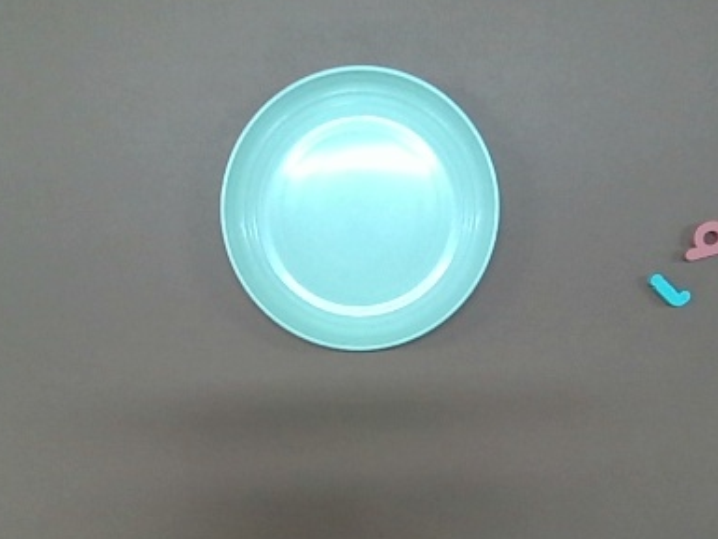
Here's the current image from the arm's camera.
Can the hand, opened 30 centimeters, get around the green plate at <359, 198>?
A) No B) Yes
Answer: B
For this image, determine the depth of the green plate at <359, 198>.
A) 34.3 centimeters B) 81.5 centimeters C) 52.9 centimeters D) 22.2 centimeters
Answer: C
